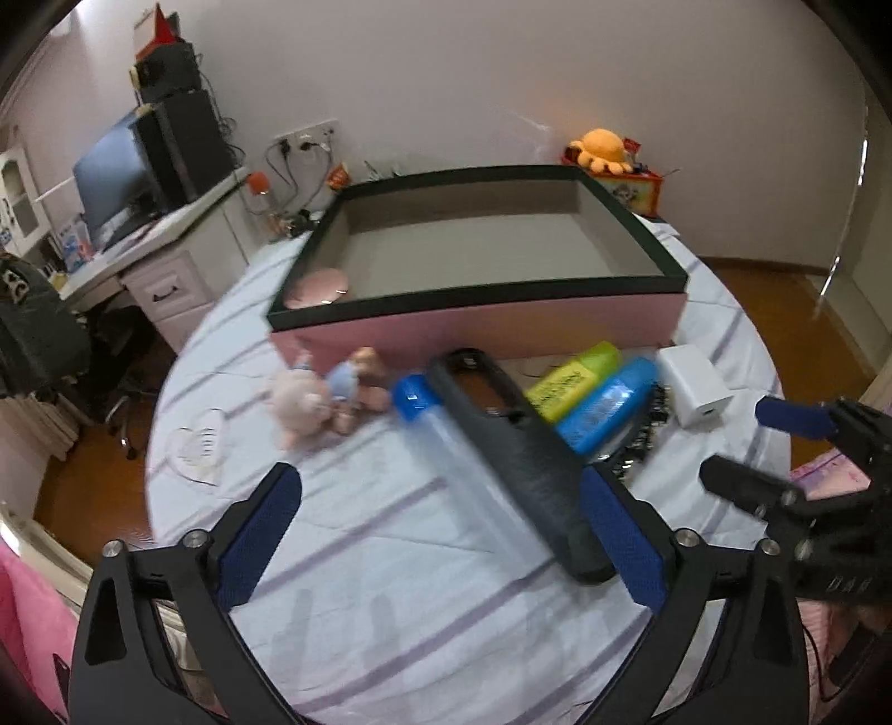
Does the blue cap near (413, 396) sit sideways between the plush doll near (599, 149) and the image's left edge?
yes
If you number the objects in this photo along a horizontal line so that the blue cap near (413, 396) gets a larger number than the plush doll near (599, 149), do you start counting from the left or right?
right
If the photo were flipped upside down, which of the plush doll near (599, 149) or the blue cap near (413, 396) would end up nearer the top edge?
the blue cap
